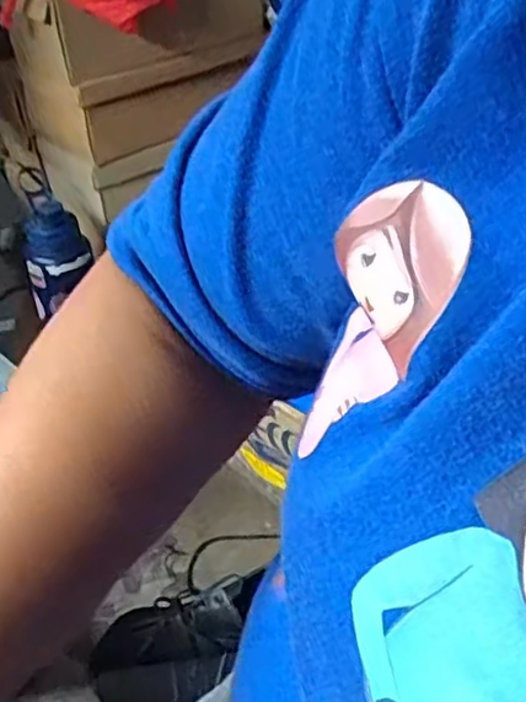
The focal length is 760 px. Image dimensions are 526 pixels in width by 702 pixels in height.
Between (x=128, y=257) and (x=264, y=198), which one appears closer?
(x=264, y=198)

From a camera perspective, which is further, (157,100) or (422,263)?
(157,100)

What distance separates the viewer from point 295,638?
0.198 metres

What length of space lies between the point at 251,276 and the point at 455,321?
0.307ft

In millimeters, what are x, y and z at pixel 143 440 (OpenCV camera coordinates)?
(-44, 33, 276)

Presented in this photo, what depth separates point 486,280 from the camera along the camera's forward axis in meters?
0.169

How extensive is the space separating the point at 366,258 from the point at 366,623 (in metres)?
0.086

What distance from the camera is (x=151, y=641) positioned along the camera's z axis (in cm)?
77.0

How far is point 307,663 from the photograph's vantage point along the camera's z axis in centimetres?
19.2

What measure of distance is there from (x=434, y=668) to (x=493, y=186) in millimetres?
104

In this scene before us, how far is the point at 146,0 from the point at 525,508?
0.928m

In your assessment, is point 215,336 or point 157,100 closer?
point 215,336

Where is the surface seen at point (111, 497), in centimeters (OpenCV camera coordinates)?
(-5.5, 5.3, 27.3)

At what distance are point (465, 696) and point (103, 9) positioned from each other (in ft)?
3.116

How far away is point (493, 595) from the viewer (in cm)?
14.9

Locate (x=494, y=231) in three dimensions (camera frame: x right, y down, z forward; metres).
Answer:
(0.051, -0.026, 0.172)

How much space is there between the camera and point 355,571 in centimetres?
16.9

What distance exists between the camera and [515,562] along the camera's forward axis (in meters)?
0.148

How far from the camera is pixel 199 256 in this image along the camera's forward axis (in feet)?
0.862

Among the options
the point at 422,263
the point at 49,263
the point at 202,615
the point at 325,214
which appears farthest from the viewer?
the point at 49,263

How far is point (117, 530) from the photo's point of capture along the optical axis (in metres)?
0.279

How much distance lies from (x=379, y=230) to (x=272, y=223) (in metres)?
0.054

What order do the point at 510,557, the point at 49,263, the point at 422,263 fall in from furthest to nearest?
the point at 49,263 → the point at 422,263 → the point at 510,557
